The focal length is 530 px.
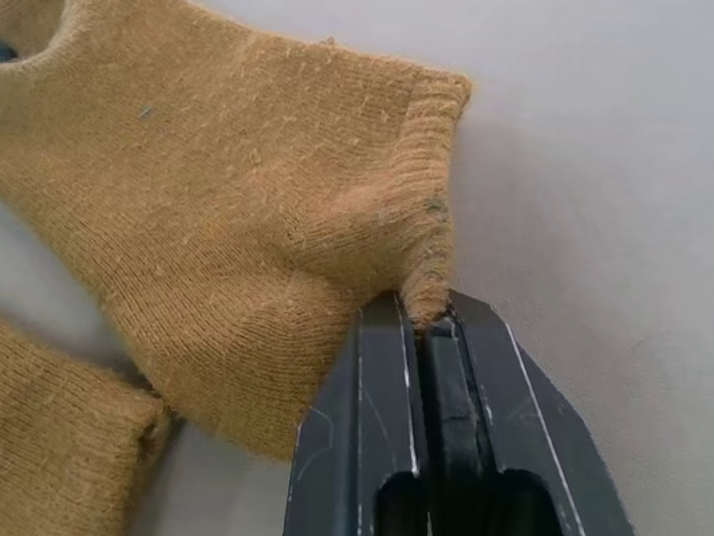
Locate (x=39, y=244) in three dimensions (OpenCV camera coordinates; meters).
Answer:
(-0.079, -0.006, 0.131)

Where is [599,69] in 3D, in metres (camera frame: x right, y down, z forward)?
(0.060, -0.049, 0.128)

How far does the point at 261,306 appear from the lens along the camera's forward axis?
0.097 metres

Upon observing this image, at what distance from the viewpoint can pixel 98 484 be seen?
3.69 inches

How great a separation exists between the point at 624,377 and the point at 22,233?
0.141 m

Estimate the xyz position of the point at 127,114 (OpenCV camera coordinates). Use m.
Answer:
(-0.057, -0.039, 0.131)

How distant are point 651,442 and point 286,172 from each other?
0.273 ft

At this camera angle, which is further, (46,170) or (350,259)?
(46,170)

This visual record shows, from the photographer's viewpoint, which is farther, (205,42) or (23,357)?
(205,42)

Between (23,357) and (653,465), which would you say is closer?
(653,465)

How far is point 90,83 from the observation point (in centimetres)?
13.4

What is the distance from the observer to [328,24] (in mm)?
154

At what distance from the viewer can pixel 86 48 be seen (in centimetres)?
13.5

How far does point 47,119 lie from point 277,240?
3.07 inches

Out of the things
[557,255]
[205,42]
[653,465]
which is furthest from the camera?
[205,42]

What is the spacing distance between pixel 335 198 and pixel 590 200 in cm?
5.4

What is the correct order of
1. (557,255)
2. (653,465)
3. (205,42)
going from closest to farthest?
1. (653,465)
2. (557,255)
3. (205,42)

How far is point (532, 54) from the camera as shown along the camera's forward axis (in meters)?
0.134

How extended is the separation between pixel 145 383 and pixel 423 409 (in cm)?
6.3

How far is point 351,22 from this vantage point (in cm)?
15.2

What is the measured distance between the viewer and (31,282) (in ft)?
0.409

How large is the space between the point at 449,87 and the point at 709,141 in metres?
0.060

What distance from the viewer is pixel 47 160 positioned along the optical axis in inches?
5.10
